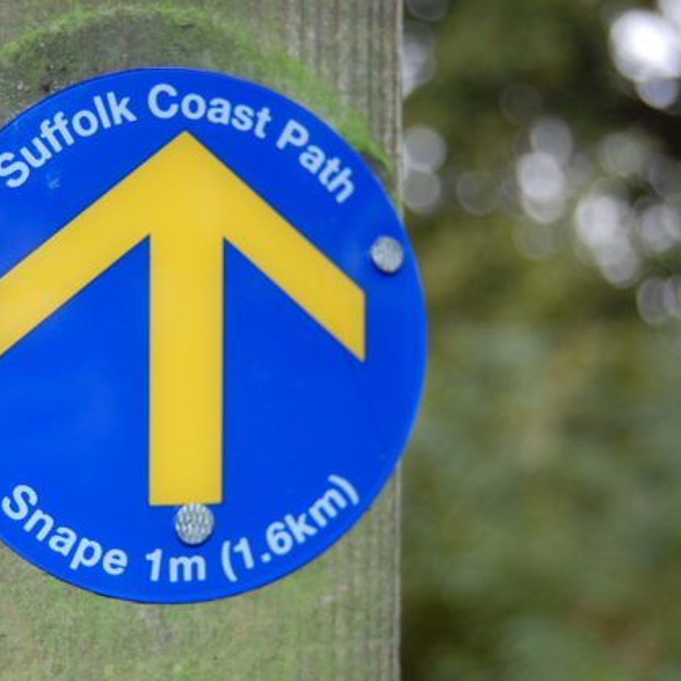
Find the distance between the blue circular sign and the camera.
A) 7.9 cm
B) 41.4 cm
C) 13.7 cm
D) 23.8 cm
-> D)
Find the distance between point 71,85 and the camera.
A) 23.7 cm
B) 11.0 cm
-> A)
Find the distance between point 182,577 and the camera.
A) 16.2 cm
B) 23.9 cm
-> B)
Find the distance between point 165,123 and the camera.
A) 23.9 cm
B) 42.7 cm
-> A)
Find the distance between point 198,500 and the camera.
A) 14.4 cm
B) 8.7 cm
C) 5.2 cm
D) 23.9 cm
-> D)
how far away is point 182,577 from the blue circular sign at 169,333
A) 2.3 cm
B) 8.7 cm
C) 5.6 cm
D) 3.5 cm
-> D)
Estimate the distance that separates point 71,85 and point 198,500.
A) 1.0 cm
B) 1.8 cm
C) 6.3 cm
D) 3.4 cm
-> C)
